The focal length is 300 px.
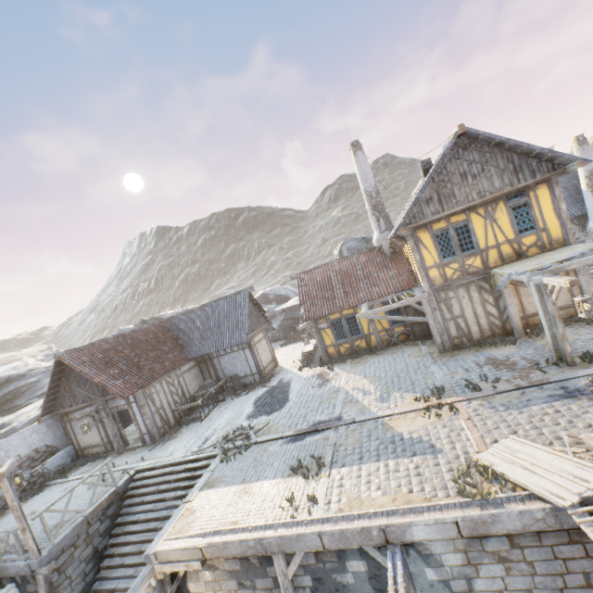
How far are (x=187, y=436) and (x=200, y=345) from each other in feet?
20.3

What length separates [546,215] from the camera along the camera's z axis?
1197 centimetres

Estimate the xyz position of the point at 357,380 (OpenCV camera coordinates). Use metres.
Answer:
(2.89, 3.99, 14.12)

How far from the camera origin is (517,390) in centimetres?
908

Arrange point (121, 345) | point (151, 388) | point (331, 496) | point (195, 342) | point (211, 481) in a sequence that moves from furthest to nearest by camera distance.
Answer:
point (195, 342), point (121, 345), point (151, 388), point (211, 481), point (331, 496)

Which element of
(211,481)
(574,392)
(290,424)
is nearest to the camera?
(574,392)

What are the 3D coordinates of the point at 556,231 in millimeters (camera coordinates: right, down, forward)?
(10485, -2635, 11961)

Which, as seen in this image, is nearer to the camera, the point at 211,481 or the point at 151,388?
the point at 211,481

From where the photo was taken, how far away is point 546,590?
5551mm

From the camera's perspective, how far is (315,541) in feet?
21.7

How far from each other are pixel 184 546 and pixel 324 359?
11.8 m

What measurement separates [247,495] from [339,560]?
319cm

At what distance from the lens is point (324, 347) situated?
18156 millimetres

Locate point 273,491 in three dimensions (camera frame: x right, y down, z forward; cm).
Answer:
(-65, 561, 853)

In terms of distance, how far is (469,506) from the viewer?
5.95m

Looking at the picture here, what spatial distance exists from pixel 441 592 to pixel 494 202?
12.9 m

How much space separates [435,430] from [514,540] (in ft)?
9.91

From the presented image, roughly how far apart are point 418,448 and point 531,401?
3517mm

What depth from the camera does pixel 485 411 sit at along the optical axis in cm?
862

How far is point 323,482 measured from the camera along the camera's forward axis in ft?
26.6

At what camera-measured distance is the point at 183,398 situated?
58.4 feet

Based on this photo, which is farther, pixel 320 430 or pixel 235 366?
pixel 235 366

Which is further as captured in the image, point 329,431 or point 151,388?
point 151,388
